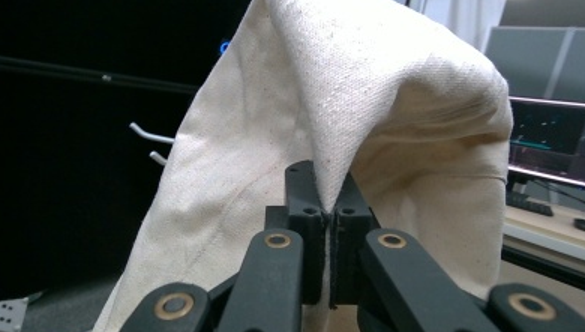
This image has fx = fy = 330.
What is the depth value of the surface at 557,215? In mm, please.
1375
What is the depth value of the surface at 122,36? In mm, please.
1122
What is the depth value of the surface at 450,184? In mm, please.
176
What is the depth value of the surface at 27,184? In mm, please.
1089
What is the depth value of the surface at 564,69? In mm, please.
1590
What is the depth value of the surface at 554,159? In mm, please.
1468
